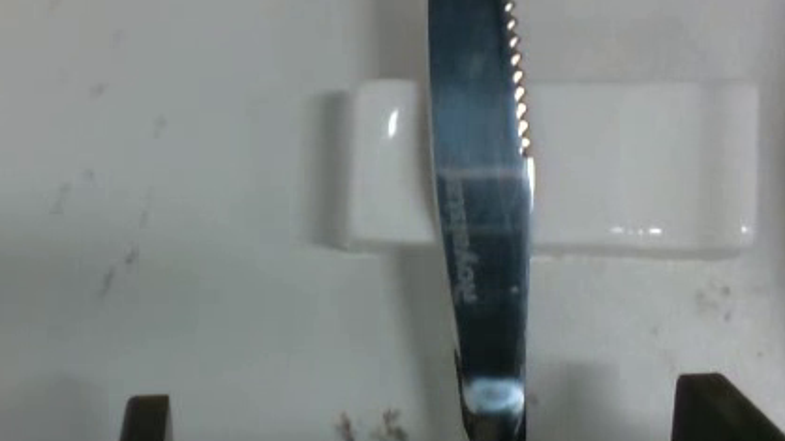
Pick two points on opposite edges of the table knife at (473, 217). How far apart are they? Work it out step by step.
Physical size ≈ 1.6 cm
Edges: (440, 220), (529, 214)
Size in the image = √((529 - 440)² + (220 - 214)²) = 89 px
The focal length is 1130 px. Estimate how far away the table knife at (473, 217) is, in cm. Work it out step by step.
Depth = focal length · physical size / size in the image = 1130 · 1.6 / 89 = 20.3 cm
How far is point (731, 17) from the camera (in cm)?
22.1
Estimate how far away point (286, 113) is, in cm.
23.1
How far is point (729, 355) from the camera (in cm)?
21.7
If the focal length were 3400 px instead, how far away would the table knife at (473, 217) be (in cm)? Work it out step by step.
Depth = focal length · physical size / size in the image = 3400 · 1.6 / 89 = 61.1 cm
